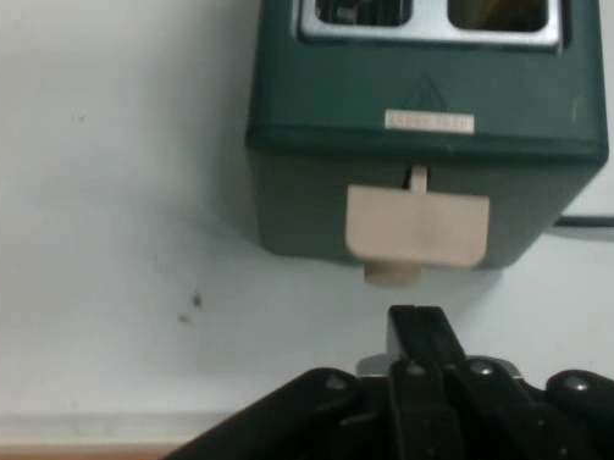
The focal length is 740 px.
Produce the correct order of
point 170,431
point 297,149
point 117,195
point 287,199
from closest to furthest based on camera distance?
point 297,149 → point 287,199 → point 170,431 → point 117,195

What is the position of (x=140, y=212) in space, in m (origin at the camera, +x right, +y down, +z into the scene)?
(-0.095, -0.010, 0.421)

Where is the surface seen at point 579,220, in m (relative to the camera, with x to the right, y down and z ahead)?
(0.151, -0.006, 0.416)

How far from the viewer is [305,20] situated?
265 mm

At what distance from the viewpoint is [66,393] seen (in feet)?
1.288

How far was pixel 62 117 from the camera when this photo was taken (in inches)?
17.31

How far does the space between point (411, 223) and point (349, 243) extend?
2.3cm

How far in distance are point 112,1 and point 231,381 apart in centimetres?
24.8

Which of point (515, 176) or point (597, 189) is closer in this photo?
point (515, 176)

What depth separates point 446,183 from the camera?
275 mm

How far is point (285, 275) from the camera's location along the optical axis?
1.344 feet

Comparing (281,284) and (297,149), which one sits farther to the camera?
(281,284)

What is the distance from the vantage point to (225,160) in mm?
430

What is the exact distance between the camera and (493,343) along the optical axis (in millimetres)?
398

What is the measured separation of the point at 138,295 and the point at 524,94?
0.241m

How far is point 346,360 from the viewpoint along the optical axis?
1.298ft

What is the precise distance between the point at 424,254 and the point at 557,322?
175mm

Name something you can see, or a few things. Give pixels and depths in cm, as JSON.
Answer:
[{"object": "toaster", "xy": [308, 192], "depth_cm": 29.8}]
